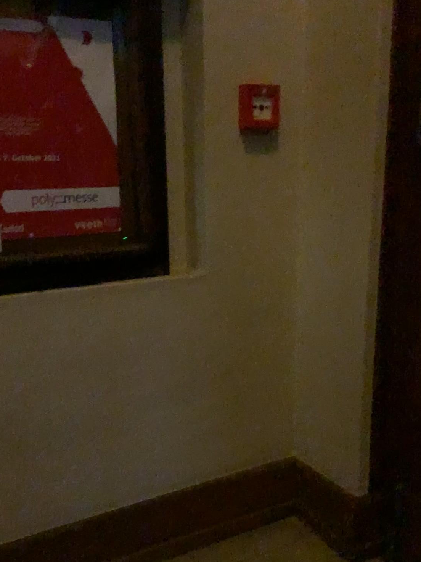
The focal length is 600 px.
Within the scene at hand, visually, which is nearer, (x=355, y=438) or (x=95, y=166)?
(x=95, y=166)

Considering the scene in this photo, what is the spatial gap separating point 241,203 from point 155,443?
0.85 metres

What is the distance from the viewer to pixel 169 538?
2.05 meters

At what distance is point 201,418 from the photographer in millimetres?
2081

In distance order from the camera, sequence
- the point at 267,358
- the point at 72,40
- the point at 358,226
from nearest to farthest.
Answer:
the point at 72,40, the point at 358,226, the point at 267,358

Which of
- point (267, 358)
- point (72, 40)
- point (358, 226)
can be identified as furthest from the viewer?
point (267, 358)

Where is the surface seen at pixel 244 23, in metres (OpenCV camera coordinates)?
(0.10, -0.80, 1.91)

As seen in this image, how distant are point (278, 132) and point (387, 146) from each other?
14.6 inches

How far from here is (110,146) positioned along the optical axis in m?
1.89

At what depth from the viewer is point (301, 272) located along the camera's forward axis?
2152 millimetres

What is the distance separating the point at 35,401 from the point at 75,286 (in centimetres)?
36

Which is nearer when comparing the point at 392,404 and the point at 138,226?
the point at 138,226

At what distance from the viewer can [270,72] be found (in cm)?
200

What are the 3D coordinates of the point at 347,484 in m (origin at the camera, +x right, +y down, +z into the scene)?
(0.47, 0.70, 2.07)

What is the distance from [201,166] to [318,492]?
1.24 metres

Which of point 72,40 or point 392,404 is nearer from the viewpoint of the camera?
point 72,40

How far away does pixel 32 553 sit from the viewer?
1.80 m

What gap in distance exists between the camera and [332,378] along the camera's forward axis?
6.92 feet

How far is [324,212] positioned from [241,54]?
0.58 meters

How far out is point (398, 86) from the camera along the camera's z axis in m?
1.83

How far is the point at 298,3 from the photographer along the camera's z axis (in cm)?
198

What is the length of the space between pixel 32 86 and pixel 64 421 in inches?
39.2

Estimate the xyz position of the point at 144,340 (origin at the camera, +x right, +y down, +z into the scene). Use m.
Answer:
(-0.21, 0.19, 1.92)
